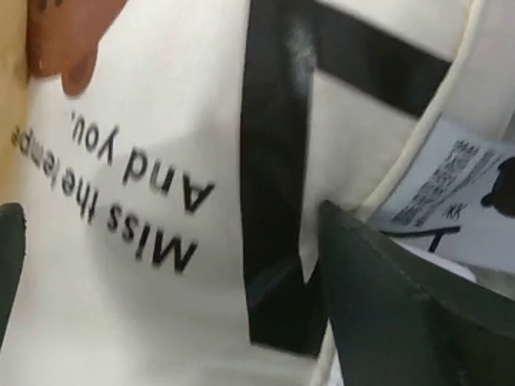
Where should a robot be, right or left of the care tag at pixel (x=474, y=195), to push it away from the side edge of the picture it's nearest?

right

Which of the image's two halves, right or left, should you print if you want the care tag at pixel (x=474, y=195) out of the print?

left

